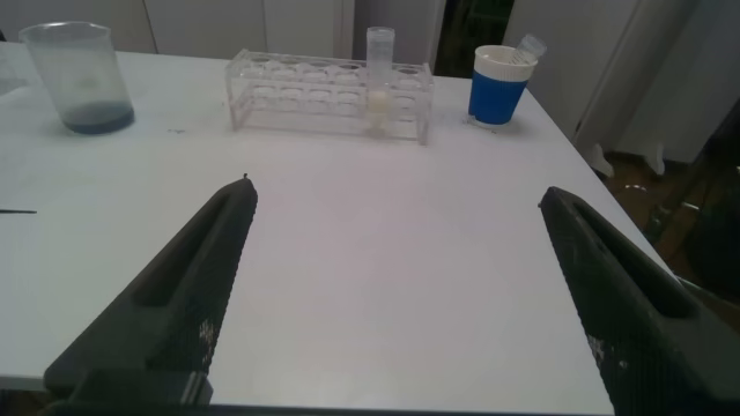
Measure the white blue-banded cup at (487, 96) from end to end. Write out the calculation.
Actual size: about 10.5 cm
Endpoints: (475, 123), (510, 48)
Apparent size = sqrt((510 - 475)^2 + (123 - 48)^2) = 83 px
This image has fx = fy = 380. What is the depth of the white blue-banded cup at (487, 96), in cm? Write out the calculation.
Depth = focal length * actual size / apparent size = 380 * 10.5 / 83 = 48.1 cm
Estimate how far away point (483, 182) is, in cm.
40.6
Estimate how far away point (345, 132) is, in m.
0.466
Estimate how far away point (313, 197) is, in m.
0.365
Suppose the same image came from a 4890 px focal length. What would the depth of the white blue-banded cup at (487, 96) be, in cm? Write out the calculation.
Depth = focal length * actual size / apparent size = 4890 * 10.5 / 83 = 618.6 cm
